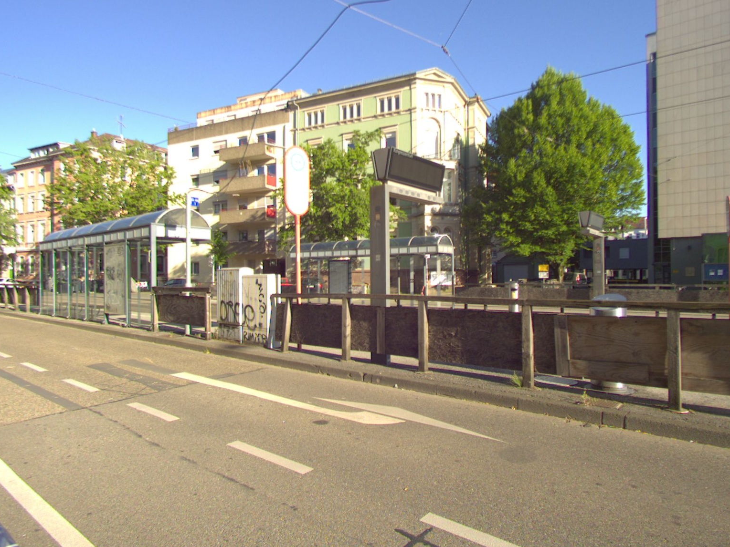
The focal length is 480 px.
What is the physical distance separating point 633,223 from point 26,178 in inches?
2604

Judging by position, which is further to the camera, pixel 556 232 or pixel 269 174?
pixel 269 174

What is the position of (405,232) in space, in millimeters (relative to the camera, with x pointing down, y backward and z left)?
(-3053, -36025, -3039)

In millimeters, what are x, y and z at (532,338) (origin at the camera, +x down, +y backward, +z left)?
(719, -5497, -1903)

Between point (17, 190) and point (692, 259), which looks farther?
point (17, 190)

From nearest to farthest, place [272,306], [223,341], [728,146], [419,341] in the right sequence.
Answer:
[419,341]
[272,306]
[223,341]
[728,146]

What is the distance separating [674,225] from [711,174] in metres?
3.76

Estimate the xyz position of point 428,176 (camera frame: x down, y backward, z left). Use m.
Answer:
(-1.58, -7.96, -1.05)

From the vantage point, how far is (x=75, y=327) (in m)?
13.0

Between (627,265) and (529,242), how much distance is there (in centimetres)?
4280

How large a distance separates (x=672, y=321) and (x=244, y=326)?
22.5ft

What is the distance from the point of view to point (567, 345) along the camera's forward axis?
536cm

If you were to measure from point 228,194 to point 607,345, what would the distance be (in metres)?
40.7

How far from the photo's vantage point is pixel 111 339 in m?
11.0

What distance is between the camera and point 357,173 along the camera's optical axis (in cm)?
3400

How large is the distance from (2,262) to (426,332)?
72.2 metres

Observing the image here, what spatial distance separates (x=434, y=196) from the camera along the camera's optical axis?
8127mm

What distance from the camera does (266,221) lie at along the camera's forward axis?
40180 millimetres

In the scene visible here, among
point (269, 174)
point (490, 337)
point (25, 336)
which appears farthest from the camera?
point (269, 174)

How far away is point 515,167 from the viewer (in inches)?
1222

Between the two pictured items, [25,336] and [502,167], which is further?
[502,167]

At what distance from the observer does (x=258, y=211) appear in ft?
132

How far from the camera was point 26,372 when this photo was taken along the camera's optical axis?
7235 mm
